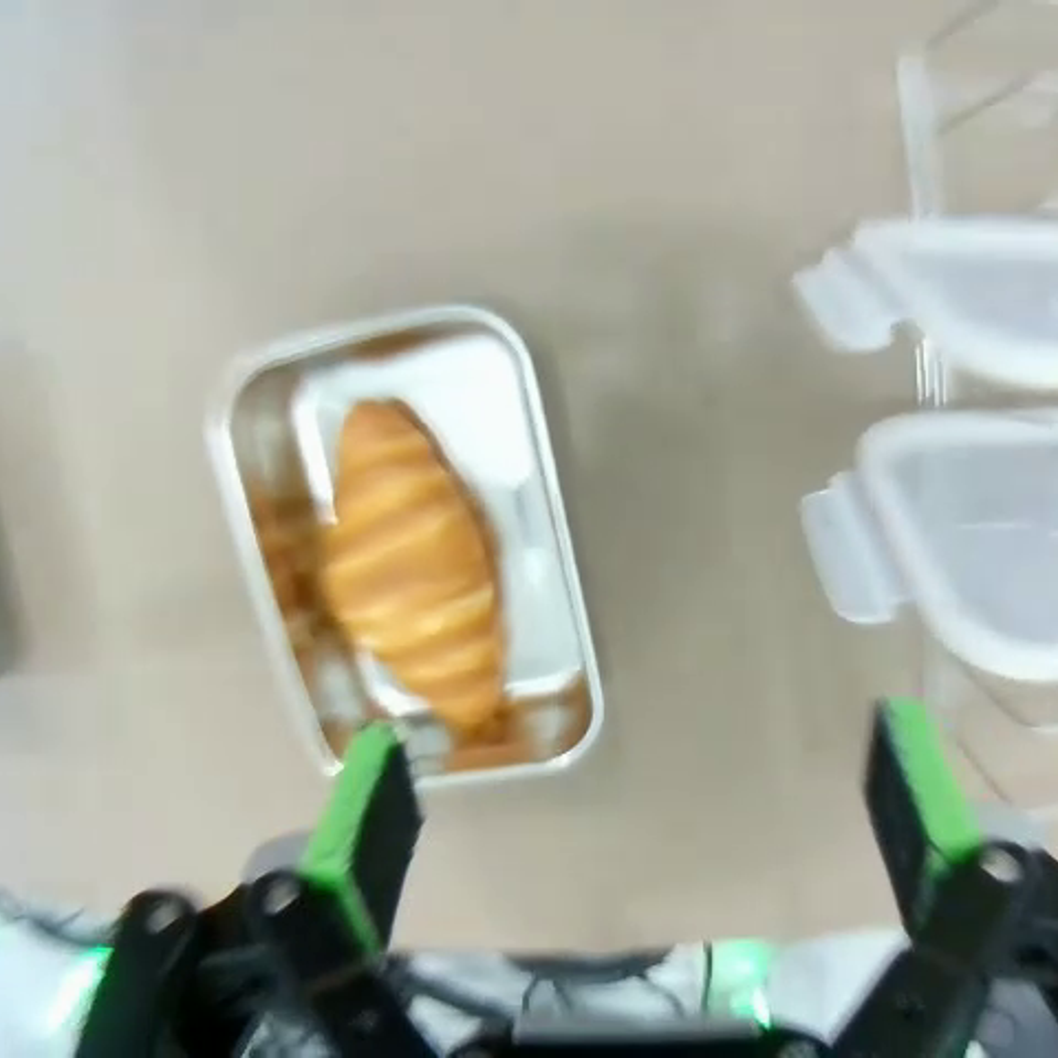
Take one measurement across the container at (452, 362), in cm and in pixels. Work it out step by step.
Physical size ~ 13.5 cm
Opposite edges: (249, 589), (564, 523)
Size in pixels = sqrt((564 - 249)**2 + (589 - 523)**2) = 322 px
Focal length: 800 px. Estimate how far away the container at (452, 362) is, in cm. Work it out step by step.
Depth = focal length * physical size / size in pixels = 800 * 13.5 / 322 = 33.5 cm
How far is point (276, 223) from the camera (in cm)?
30.9
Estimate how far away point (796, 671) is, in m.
0.361
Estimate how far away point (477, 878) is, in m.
0.399
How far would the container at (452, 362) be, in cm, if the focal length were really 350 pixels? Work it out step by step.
Depth = focal length * physical size / size in pixels = 350 * 13.5 / 322 = 14.7 cm
